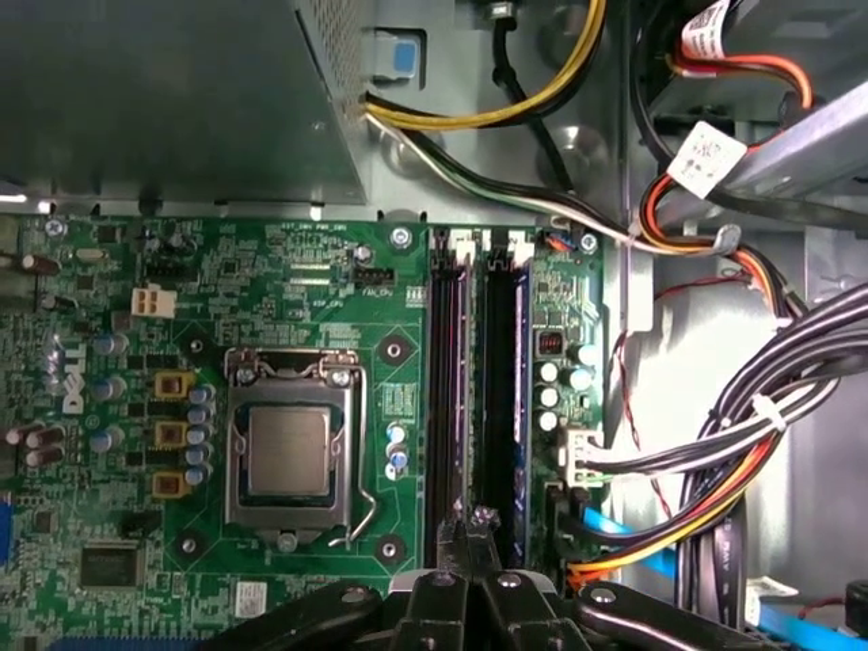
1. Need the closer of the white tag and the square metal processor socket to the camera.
the white tag
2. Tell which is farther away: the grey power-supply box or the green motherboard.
the green motherboard
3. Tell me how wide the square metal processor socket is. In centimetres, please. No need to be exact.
3 centimeters
